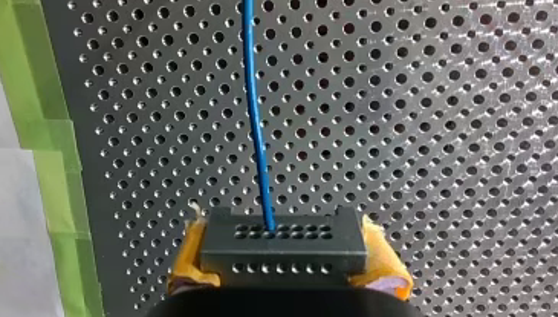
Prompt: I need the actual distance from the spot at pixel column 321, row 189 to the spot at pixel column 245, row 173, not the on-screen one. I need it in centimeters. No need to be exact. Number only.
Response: 7

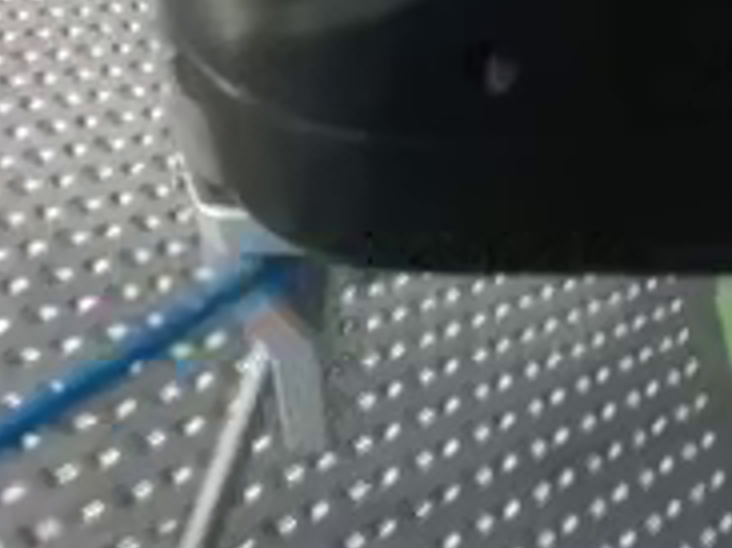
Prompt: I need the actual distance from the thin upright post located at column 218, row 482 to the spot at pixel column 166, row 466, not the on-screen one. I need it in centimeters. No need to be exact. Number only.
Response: 5

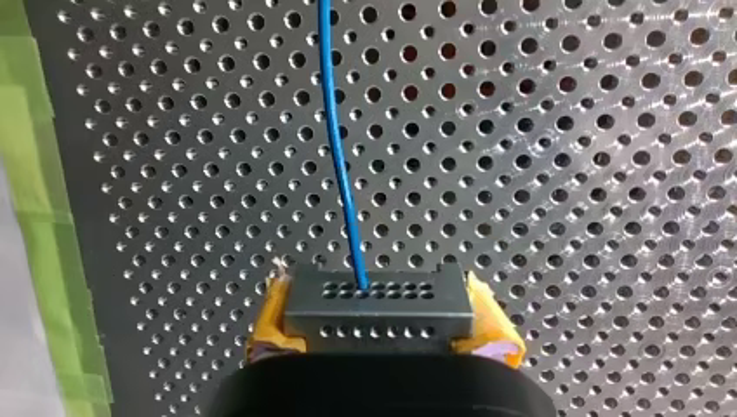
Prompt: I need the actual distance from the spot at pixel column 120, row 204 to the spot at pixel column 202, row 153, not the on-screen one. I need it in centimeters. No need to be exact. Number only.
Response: 7

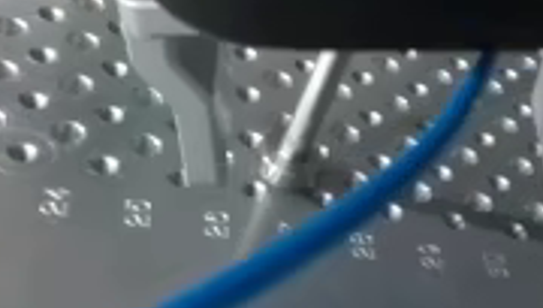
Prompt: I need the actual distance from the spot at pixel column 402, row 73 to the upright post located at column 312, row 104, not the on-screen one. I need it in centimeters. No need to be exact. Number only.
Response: 8

